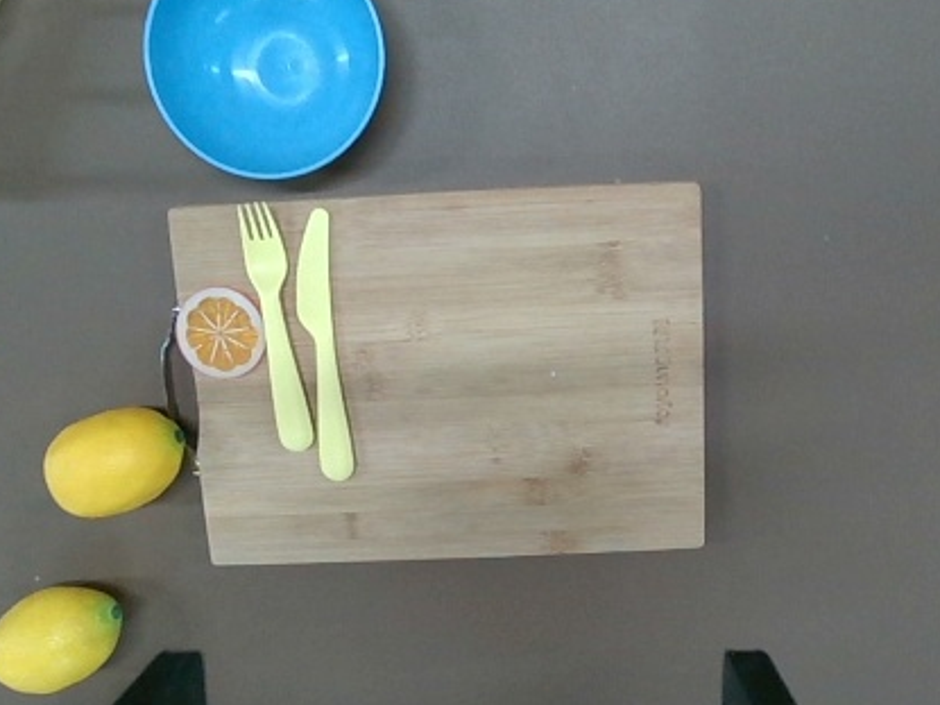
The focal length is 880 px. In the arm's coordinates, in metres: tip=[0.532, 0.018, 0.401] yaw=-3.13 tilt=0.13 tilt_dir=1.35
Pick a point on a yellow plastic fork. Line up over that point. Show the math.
Yellow plastic fork: pixel (266, 255)
Spot straight below the gripper: (524, 302)
Error right in the image ≈ -0.159 m
Error up in the image ≈ 0.034 m
Image right, in the arm's axes = (cos(yaw), sin(yaw)) = (cos(-3.13), sin(-3.13)) = (-1.000, -0.012)
Image up, in the arm's axes = (-sin(yaw), cos(yaw)) = (0.012, -1.000)
Move = error right × image right + error up × image up = -0.159 × (-1.000, -0.012) + 0.034 × (0.012, -1.000) = (0.159, -0.032) m
New position = tip + move = (0.532, 0.018) + (0.159, -0.032) = (0.691, -0.014) m
Length of the move = √(0.159² + (-0.032)²) = 0.162 m
Lined up before moving (within 0.02 m)? 0.162 ≥ 0.02, so no
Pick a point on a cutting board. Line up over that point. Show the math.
Cutting board: pixel (522, 341)
Spot straight below the gripper: (524, 302)
Error right in the image ≈ -0.002 m
Error up in the image ≈ -0.025 m
Image right, in the arm's axes = (cos(yaw), sin(yaw)) = (cos(-3.13), sin(-3.13)) = (-1.000, -0.012)
Image up, in the arm's axes = (-sin(yaw), cos(yaw)) = (0.012, -1.000)
Move = error right × image right + error up × image up = -0.002 × (-1.000, -0.012) + (-0.025) × (0.012, -1.000) = (0.002, 0.025) m
New position = tip + move = (0.532, 0.018) + (0.002, 0.025) = (0.534, 0.043) m
Length of the move = √(0.002² + 0.025²) = 0.025 m
Lined up before moving (within 0.02 m)? 0.025 ≥ 0.02, so no
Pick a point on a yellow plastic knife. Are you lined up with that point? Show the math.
Yellow plastic knife: pixel (315, 282)
Spot straight below the gripper: (524, 302)
Error right in the image ≈ -0.129 m
Error up in the image ≈ 0.015 m
Image right, in the arm's axes = (cos(yaw), sin(yaw)) = (cos(-3.13), sin(-3.13)) = (-1.000, -0.012)
Image up, in the arm's axes = (-sin(yaw), cos(yaw)) = (0.012, -1.000)
Move = error right × image right + error up × image up = -0.129 × (-1.000, -0.012) + 0.015 × (0.012, -1.000) = (0.129, -0.013) m
New position = tip + move = (0.532, 0.018) + (0.129, -0.013) = (0.661, 0.005) m
Length of the move = √(0.129² + (-0.013)²) = 0.130 m
Lined up (within 0.02 m)? 0.130 ≥ 0.02, so no
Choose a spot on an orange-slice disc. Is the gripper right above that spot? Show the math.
Orange-slice disc: pixel (220, 323)
Spot straight below the gripper: (524, 302)
Error right in the image ≈ -0.191 m
Error up in the image ≈ -0.009 m
Image right, in the arm's axes = (cos(yaw), sin(yaw)) = (cos(-3.13), sin(-3.13)) = (-1.000, -0.012)
Image up, in the arm's axes = (-sin(yaw), cos(yaw)) = (0.012, -1.000)
Move = error right × image right + error up × image up = -0.191 × (-1.000, -0.012) + (-0.009) × (0.012, -1.000) = (0.191, 0.011) m
New position = tip + move = (0.532, 0.018) + (0.191, 0.011) = (0.723, 0.029) m
Length of the move = √(0.191² + 0.011²) = 0.191 m
Lined up (within 0.02 m)? 0.191 ≥ 0.02, so no
